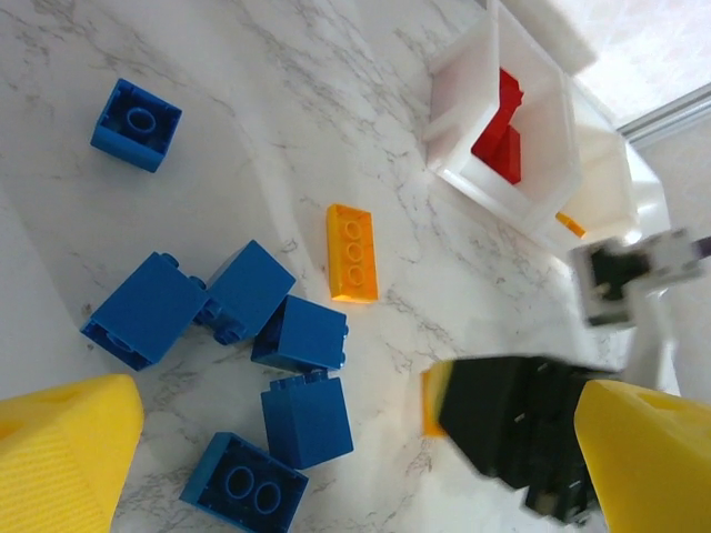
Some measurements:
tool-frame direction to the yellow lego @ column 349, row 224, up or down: down
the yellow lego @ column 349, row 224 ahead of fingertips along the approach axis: 20 cm
